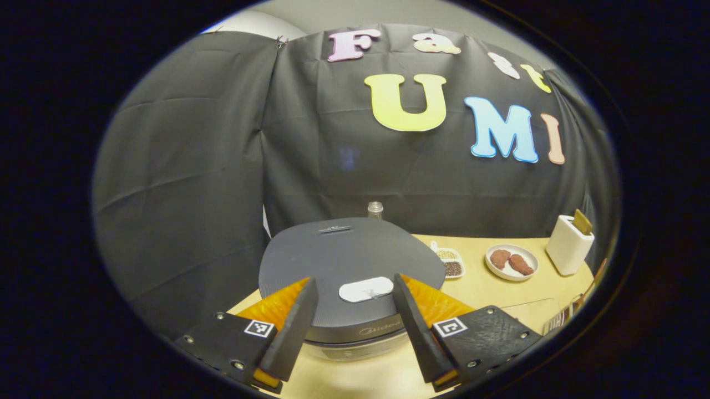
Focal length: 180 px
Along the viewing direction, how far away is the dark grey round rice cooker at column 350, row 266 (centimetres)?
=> 17.5 centimetres from the camera.
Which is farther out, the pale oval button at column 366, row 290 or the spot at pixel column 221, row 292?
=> The spot at pixel column 221, row 292 sits farther back.
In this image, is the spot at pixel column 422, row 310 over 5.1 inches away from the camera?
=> No
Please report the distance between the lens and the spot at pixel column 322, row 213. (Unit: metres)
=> Maybe 0.831 metres.
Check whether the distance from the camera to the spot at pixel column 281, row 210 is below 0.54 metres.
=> No
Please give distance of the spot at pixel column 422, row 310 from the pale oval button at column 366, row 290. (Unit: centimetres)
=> roughly 6.7 centimetres
